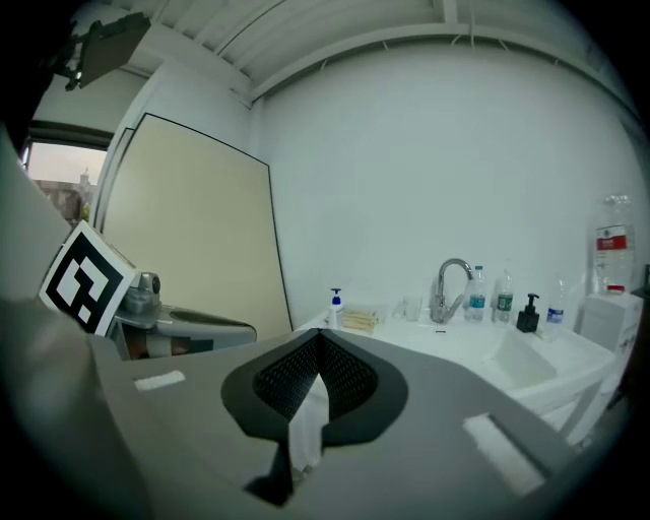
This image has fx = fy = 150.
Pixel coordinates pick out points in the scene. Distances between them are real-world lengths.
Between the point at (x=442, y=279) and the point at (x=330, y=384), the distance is 65.6 cm.
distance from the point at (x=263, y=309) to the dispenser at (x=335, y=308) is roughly 47.5 cm
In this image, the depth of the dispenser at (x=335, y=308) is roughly 52.1 cm.
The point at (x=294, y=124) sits 94.7 cm from the camera.
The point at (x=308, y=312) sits 87.6 cm from the camera.
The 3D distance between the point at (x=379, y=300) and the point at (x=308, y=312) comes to 41.8 cm.
